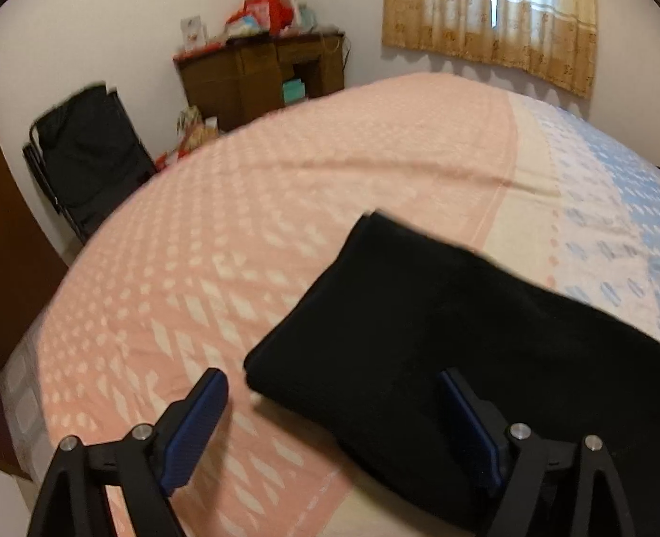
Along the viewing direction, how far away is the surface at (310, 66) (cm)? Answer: 174.3cm
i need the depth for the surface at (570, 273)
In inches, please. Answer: 7.3in
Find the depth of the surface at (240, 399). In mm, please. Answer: 119mm
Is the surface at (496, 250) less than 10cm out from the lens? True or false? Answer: False
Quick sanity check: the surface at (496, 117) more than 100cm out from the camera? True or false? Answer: False
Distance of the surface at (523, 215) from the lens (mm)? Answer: 237mm
